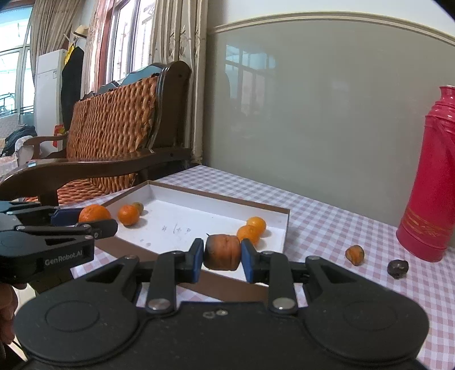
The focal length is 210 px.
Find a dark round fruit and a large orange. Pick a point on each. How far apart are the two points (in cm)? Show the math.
Dark round fruit: pixel (397, 269), depth ~ 24.3 cm
Large orange: pixel (248, 231), depth ~ 33.3 cm
Gap in the image plane ~ 25.3 cm
Depth gap = 33.3 - 24.3 = 9.0 cm
Distance = sqrt(gap in the image plane**2 + depth gap**2) = sqrt(25.3**2 + 9.0**2) = 26.9 cm
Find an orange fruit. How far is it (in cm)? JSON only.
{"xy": [95, 212], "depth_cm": 19.1}
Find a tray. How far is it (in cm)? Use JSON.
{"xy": [177, 215], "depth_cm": 42.6}
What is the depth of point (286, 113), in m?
0.574
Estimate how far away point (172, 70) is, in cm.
63.5
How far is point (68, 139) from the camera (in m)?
1.515
